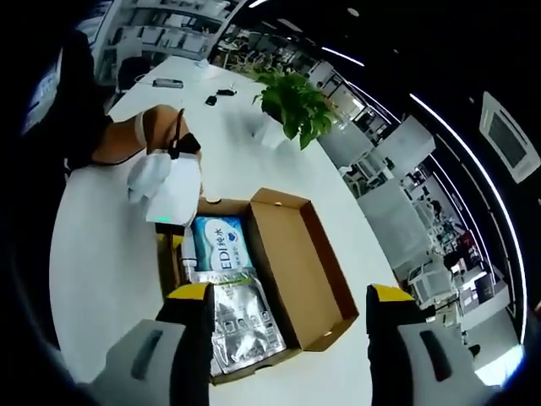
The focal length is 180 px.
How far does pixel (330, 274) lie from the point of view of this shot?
It's roughly 369 millimeters from the lens.
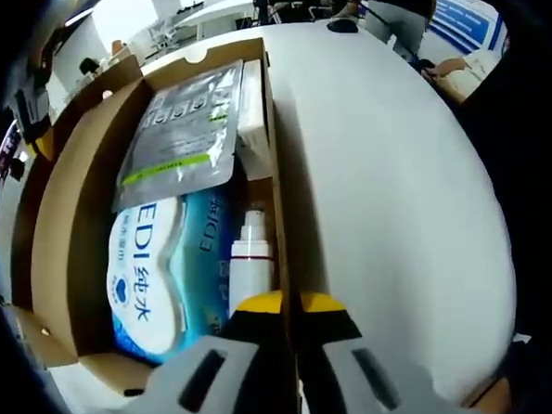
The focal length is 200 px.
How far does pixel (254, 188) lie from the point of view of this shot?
It's roughly 171 millimeters from the lens.
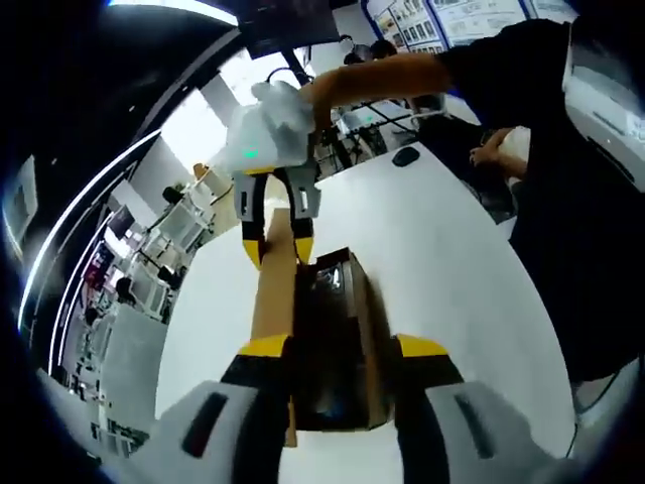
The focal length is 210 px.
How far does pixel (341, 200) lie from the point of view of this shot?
It's roughly 654 millimeters from the lens.
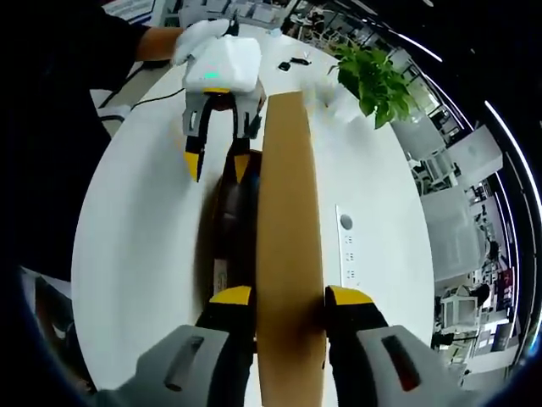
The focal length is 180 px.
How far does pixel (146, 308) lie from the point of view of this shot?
It's roughly 190 millimeters from the lens.
